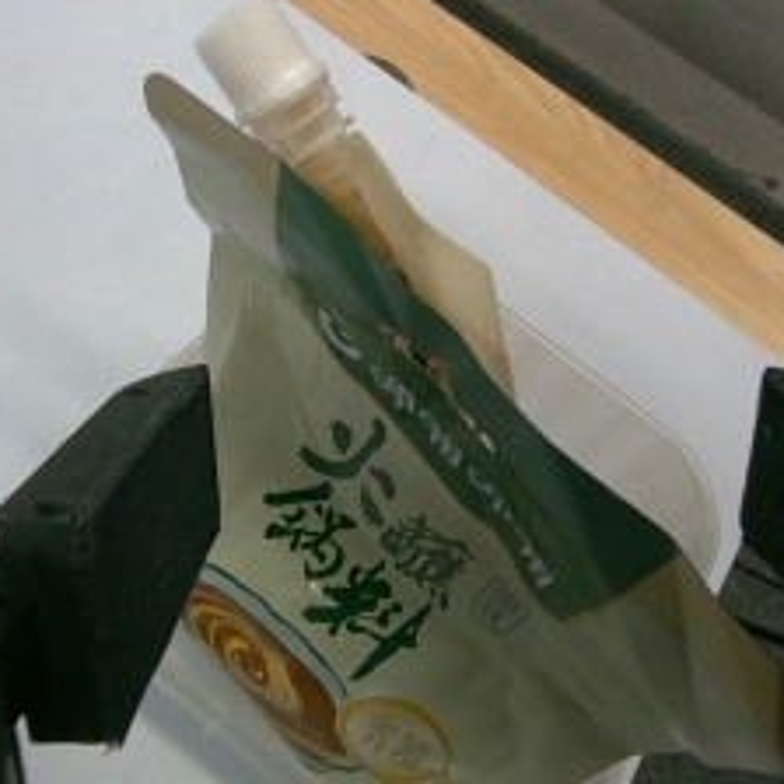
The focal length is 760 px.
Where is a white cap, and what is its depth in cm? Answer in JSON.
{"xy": [264, 68], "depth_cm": 13.0}
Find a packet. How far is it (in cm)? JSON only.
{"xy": [463, 628], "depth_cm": 15.6}
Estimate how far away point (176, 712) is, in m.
0.221
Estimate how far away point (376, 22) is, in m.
0.411
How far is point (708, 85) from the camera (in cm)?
144.7
